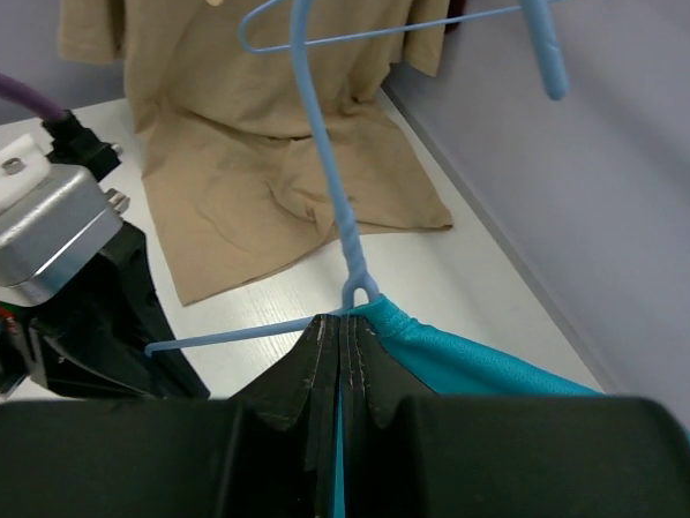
The surface at 669,257 — depth? Reply in plain English.
It's about 54.0 cm away.
What's the z-distance of the surface at 308,390 from the camera? Reply in plain English.
Approximately 8.2 cm.
Depth reading at the surface at 139,148? Reply in plain English.
Its depth is about 66.6 cm.
